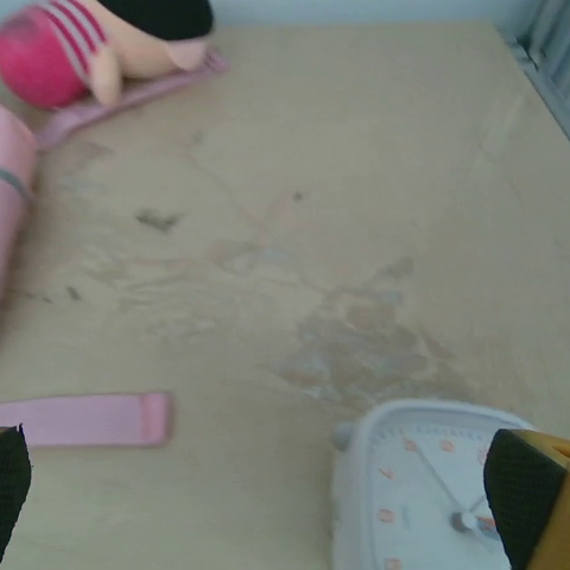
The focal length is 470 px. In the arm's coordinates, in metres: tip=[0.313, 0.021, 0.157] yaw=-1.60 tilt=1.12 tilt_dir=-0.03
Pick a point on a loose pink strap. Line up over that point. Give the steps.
Loose pink strap: at (54, 418)
Spot straight below the gripper: (265, 559)
Gap right in the image ≈ -0.108 m
Gap up in the image ≈ 0.063 m
Image right, in the arm's axes = (cos(yaw), sin(yaw)) = (cos(-1.60), sin(-1.60)) = (-0.029, -1.000)
Image up, in the arm's axes = (-sin(yaw), cos(yaw)) = (1.000, -0.029)
Move = gap right × image right + gap up × image up = -0.108 × (-0.029, -1.000) + 0.063 × (1.000, -0.029) = (0.066, 0.106) m
Goal = tip + move = (0.313, 0.021) + (0.066, 0.106) = (0.379, 0.127) m
Length of the move = √(0.066² + 0.106²) = 0.125 m
Lined up already (within 0.02 m)? 0.125 ≥ 0.02, so no
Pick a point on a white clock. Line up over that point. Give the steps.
White clock: at (426, 487)
Spot straight below the gripper: (265, 559)
Gap right in the image ≈ 0.062 m
Gap up in the image ≈ 0.017 m
Image right, in the arm's axes = (cos(yaw), sin(yaw)) = (cos(-1.60), sin(-1.60)) = (-0.029, -1.000)
Image up, in the arm's axes = (-sin(yaw), cos(yaw)) = (1.000, -0.029)
Move = gap right × image right + gap up × image up = 0.062 × (-0.029, -1.000) + 0.017 × (1.000, -0.029) = (0.015, -0.062) m
Goal = tip + move = (0.313, 0.021) + (0.015, -0.062) = (0.328, -0.041) m
Length of the move = √(0.015² + (-0.062)²) = 0.064 m
Lined up already (within 0.02 m)? 0.064 ≥ 0.02, so no
